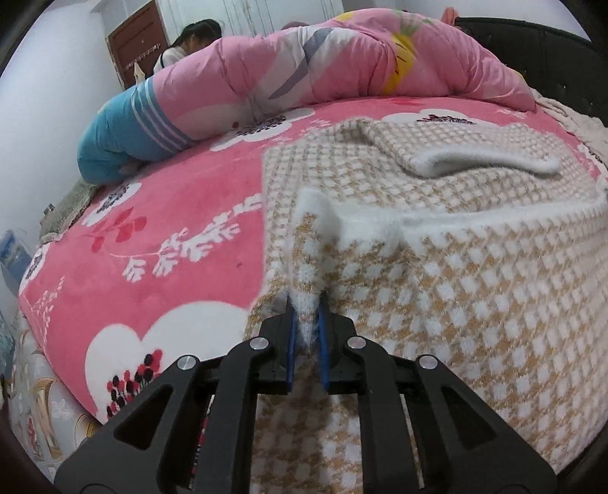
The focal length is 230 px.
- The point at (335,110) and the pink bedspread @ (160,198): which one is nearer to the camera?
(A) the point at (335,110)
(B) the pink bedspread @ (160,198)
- B
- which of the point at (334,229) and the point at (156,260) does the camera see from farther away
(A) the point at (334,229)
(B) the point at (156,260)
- B
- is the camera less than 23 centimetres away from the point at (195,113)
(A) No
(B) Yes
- A
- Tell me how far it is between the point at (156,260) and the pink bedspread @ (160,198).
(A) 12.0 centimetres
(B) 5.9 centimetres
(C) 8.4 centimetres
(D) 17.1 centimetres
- D
